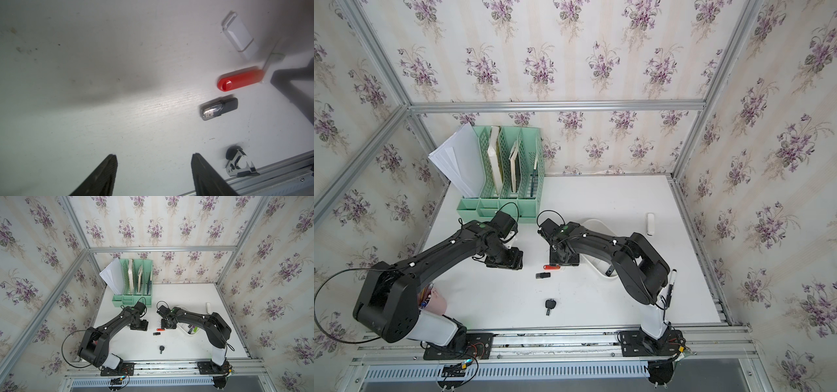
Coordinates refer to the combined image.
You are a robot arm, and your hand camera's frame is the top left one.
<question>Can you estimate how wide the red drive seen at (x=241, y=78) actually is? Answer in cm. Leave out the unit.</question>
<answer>1.8</answer>
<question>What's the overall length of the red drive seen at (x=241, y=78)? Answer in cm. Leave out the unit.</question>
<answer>6.9</answer>
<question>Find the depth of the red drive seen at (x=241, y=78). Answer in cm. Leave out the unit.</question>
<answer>14.4</answer>
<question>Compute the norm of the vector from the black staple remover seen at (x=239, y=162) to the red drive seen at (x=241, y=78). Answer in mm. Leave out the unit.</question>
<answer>141</answer>
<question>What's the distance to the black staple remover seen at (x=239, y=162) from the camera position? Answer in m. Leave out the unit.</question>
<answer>0.189</answer>
